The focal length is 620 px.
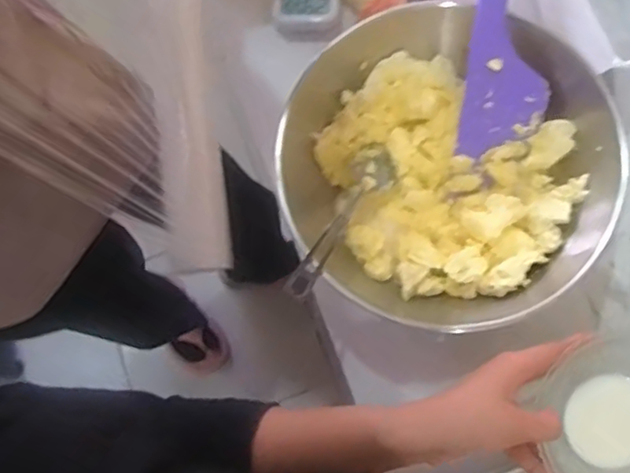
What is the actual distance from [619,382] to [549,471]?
0.094m

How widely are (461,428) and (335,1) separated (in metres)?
0.406

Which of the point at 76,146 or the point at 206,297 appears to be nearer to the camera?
the point at 76,146

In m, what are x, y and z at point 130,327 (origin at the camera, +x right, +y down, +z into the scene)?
(-0.264, 0.133, 0.968)

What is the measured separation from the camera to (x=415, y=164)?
521 millimetres

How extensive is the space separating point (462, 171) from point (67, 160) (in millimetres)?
380

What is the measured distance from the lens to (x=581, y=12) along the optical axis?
514mm

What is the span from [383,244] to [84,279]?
428 mm

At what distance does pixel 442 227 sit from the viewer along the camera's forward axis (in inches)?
20.32

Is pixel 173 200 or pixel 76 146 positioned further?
pixel 76 146

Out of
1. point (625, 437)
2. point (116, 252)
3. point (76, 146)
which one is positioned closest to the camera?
point (625, 437)

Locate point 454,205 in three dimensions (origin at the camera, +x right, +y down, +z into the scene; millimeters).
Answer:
(120, -26, 525)

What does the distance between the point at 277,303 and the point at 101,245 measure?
2.112 feet

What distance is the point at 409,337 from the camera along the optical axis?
526 mm

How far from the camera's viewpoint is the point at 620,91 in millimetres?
507

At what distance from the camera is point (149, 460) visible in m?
0.287

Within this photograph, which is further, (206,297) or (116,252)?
(206,297)

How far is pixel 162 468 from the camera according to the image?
0.942 ft

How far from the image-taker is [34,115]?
0.589 metres

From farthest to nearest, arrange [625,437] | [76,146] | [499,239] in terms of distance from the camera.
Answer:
[76,146], [499,239], [625,437]

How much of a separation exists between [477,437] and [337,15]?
406mm

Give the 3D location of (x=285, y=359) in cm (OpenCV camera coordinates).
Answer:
(-5.6, 25.8, 134.8)

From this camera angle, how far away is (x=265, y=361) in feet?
4.435
